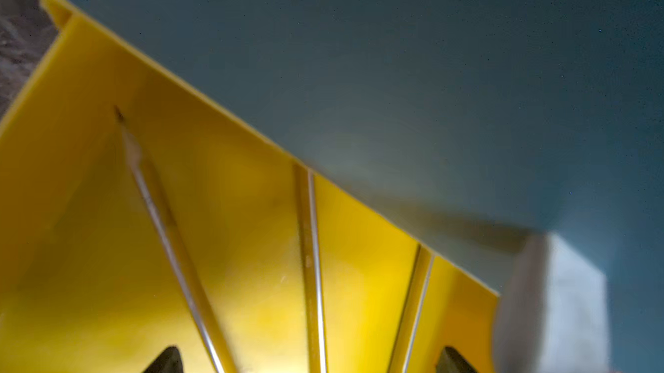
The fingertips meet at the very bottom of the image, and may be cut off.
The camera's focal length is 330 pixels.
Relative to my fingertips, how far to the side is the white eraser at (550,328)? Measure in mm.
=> Probably 34mm right.
